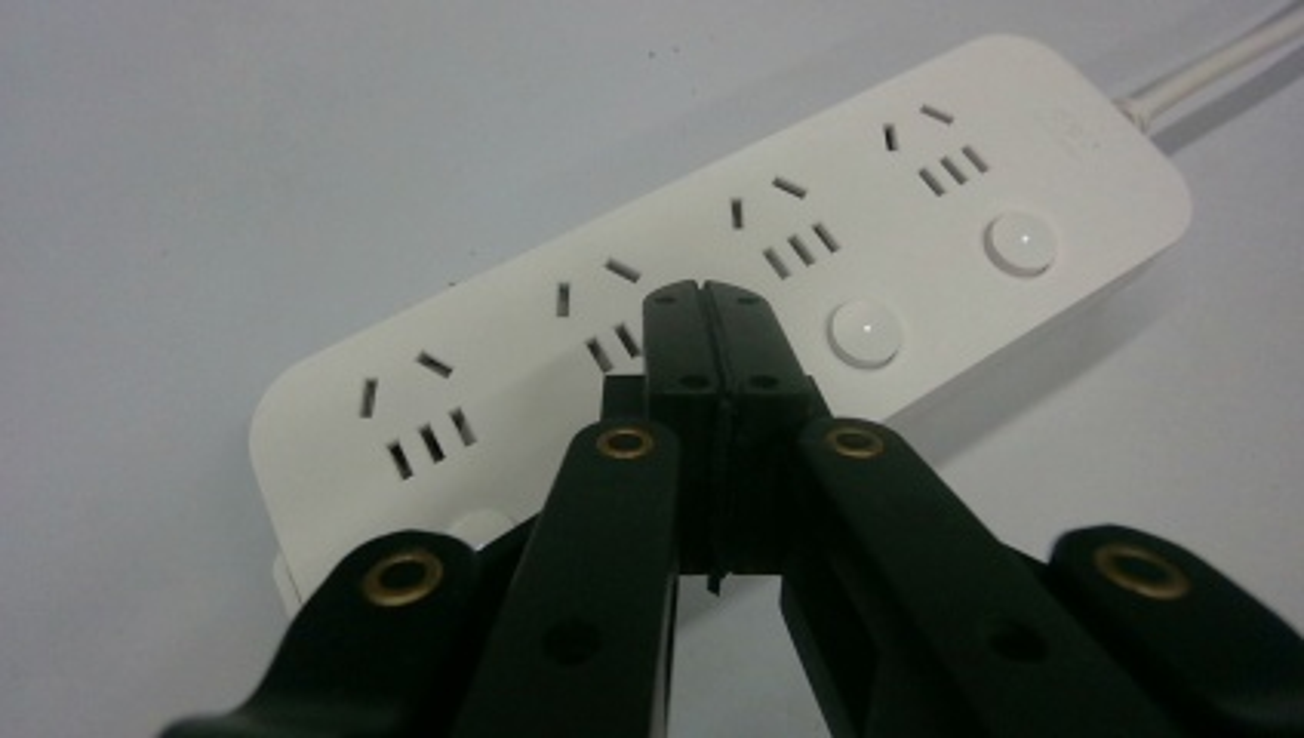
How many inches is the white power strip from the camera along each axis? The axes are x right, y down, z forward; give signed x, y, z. 2.6, -1.4, 5.7
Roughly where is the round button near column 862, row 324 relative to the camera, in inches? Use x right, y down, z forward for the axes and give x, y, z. 1.7, -0.4, 5.3
